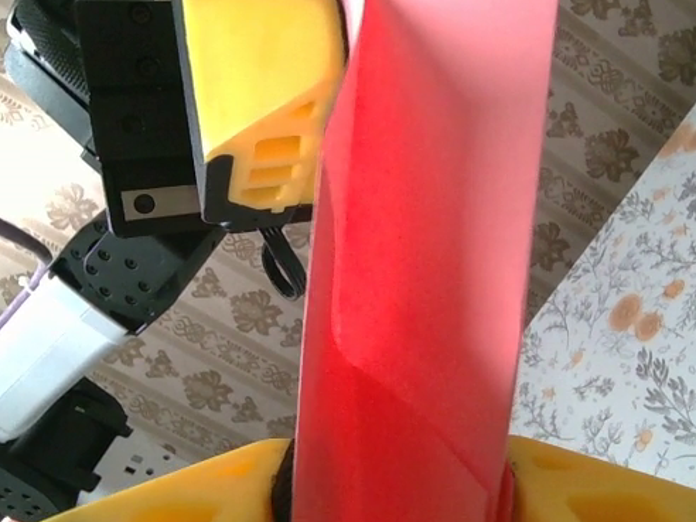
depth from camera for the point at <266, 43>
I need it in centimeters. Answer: 10.3
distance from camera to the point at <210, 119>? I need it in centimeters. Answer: 11.1
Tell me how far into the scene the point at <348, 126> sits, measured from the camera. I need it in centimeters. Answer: 7.6
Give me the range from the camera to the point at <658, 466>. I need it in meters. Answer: 0.382
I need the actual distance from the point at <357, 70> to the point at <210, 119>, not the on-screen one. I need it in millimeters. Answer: 46
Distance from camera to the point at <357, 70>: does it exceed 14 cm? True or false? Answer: False
